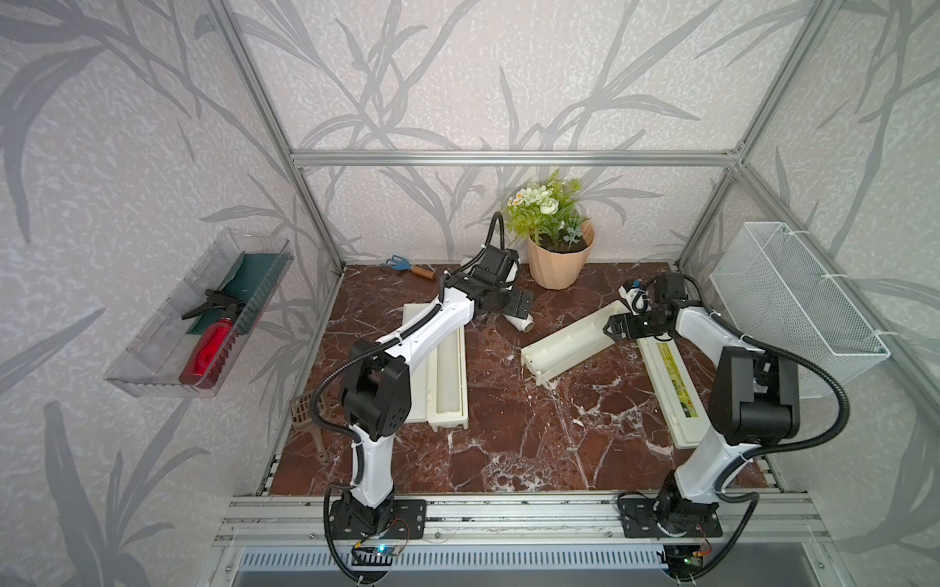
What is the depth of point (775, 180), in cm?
87.1
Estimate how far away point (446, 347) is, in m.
0.942
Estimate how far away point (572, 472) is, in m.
0.814
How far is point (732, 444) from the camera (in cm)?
51.8
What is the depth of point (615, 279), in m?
1.197
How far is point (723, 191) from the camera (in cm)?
101.9
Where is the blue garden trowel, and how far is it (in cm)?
(395, 262), 123.8 cm
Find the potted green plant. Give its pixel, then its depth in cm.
(545, 213), 94.1 cm
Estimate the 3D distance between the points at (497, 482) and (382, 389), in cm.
44.9
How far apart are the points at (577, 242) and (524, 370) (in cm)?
41.8
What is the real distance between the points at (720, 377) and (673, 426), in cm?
40.2
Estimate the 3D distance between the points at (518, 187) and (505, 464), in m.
0.742
